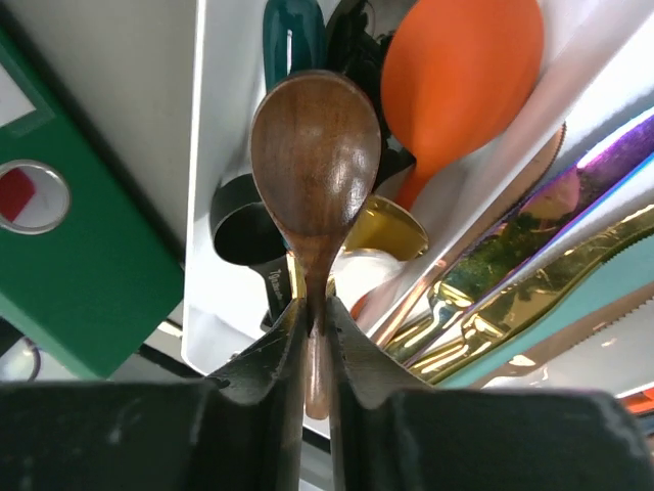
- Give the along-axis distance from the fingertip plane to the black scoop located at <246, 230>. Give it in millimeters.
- 21 mm.
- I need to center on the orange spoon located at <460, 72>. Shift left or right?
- Right.
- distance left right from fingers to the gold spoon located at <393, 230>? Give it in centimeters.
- Right 2.3 cm.
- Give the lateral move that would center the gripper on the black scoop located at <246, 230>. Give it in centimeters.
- Left 2.6 cm.
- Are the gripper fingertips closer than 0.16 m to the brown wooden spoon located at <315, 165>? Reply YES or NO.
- YES.
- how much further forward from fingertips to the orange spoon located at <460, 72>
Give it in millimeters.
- 11 mm.
